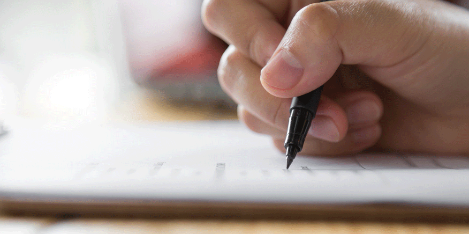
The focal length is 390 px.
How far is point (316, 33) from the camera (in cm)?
11.9
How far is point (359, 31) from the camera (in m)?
0.12
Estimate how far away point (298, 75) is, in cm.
12.5
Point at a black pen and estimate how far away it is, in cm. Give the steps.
Position in the image: (300, 121)
Endpoints: (286, 168), (321, 85)
Size in pixels = √((321 - 286)² + (168 - 85)²) = 90 px
Actual size ≈ 2.9 cm
Distance = focal length × actual size / size in pixels = 390 × 2.9 / 90 = 12.6 cm
